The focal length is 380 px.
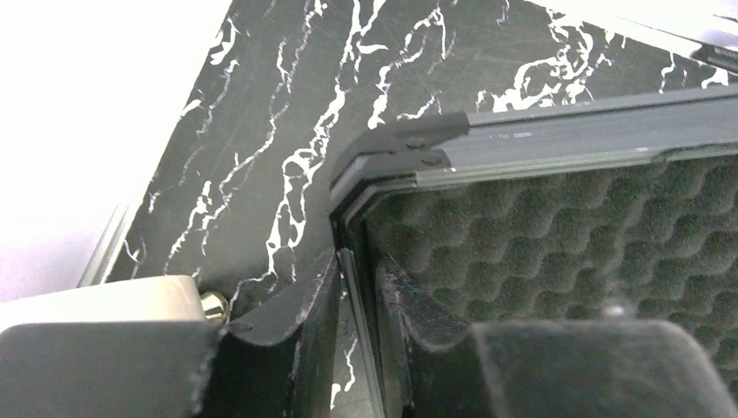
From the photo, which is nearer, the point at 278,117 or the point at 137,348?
the point at 137,348

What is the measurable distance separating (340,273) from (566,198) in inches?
3.33

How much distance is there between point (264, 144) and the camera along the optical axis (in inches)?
11.90

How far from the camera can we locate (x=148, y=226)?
308 mm

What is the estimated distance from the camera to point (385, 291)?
101 millimetres

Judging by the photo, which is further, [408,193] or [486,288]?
[486,288]

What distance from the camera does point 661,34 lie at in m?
0.279

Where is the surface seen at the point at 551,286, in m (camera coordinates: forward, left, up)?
(0.159, -0.081, -0.031)

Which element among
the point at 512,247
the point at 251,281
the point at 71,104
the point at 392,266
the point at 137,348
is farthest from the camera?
the point at 71,104

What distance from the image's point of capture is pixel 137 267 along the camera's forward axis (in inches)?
12.10

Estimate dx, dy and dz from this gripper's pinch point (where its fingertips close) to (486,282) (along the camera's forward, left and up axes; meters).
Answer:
(0.007, -0.054, -0.011)

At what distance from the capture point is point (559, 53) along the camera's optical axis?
28.5 centimetres

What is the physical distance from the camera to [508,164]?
10.6 centimetres

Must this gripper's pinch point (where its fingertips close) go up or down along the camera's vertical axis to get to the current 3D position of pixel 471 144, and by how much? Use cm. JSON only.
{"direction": "up", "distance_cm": 3.9}

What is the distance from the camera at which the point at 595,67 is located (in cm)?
28.2

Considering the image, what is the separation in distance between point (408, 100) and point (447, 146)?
0.191 m

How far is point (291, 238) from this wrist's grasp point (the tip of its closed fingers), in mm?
156

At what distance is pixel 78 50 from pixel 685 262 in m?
0.445

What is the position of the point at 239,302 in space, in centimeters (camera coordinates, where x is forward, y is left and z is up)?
(29.6, 9.7, -7.1)

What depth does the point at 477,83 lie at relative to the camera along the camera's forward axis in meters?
0.290

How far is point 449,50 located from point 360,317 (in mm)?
234

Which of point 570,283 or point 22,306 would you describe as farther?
point 570,283

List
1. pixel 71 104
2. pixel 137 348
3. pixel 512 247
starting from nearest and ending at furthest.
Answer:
1. pixel 137 348
2. pixel 512 247
3. pixel 71 104

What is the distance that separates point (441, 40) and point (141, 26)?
0.253 metres

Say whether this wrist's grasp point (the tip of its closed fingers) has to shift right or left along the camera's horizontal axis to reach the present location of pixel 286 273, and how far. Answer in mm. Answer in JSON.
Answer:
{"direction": "left", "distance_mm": 57}

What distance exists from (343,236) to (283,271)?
0.185 m

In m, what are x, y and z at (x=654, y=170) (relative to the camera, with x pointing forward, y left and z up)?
(0.128, -0.101, 0.015)
